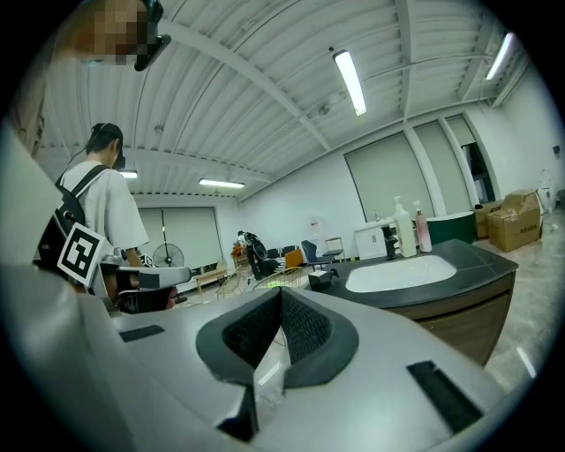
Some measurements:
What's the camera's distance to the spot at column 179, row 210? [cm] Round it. 348 centimetres
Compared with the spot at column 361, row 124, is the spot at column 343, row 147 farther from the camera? Yes
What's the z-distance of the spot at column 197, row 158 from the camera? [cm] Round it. 230 centimetres
